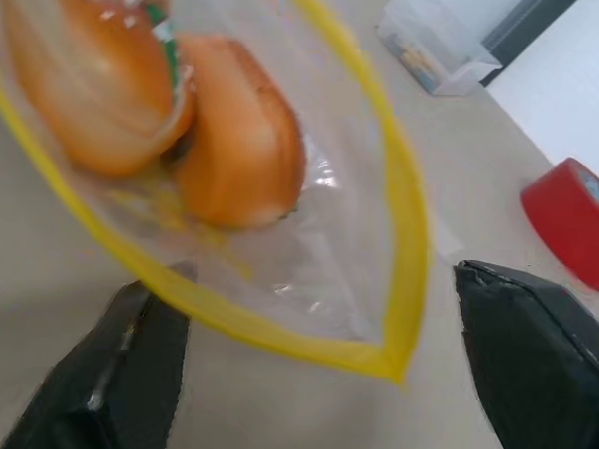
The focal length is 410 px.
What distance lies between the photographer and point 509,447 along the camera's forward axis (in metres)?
0.074

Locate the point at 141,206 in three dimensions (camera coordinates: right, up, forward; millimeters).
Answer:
(-49, 6, 127)

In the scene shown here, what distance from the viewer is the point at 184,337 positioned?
0.084m

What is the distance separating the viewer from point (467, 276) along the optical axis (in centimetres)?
8.9

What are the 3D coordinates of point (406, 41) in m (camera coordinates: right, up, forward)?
(0.110, 0.190, 0.430)

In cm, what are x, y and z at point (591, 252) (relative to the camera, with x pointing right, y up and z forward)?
(23.9, -2.3, 34.0)

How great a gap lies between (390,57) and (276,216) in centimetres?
34.9

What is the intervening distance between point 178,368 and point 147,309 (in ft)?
0.057

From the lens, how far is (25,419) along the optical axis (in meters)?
0.056

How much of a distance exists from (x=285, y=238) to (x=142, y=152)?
60 mm

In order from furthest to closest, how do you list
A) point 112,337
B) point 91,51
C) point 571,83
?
point 571,83, point 91,51, point 112,337

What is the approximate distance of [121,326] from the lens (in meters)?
0.066

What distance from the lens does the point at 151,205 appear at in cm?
12.9

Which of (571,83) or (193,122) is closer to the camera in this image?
(193,122)

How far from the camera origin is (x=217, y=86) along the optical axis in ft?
0.443

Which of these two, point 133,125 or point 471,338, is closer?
point 471,338

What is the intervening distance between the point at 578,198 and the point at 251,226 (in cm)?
32.6

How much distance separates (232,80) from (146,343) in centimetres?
9.7

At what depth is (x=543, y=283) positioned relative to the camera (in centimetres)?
7.4

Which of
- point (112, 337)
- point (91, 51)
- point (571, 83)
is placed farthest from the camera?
point (571, 83)

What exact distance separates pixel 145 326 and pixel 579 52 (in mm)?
869

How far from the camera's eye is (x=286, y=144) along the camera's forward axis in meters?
0.140
